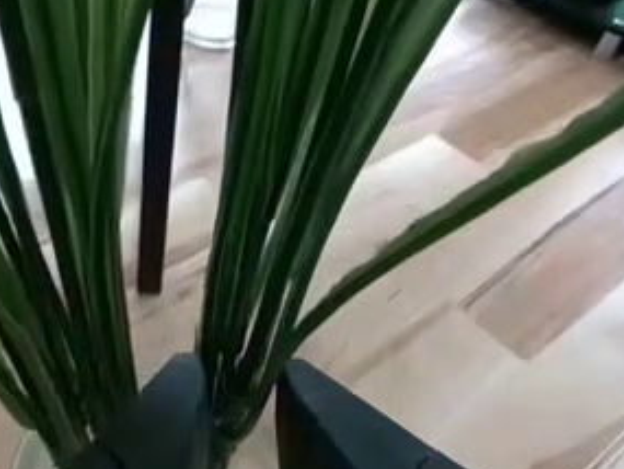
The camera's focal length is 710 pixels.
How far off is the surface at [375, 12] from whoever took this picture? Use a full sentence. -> From where the picture was taken, the surface at [375, 12] is about 9.3 cm away.
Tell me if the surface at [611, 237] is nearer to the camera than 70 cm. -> Yes.
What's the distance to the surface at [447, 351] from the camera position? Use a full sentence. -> Relative to the camera, the surface at [447, 351] sits at a depth of 33.7 cm.
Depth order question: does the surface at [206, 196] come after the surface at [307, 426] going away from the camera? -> Yes.
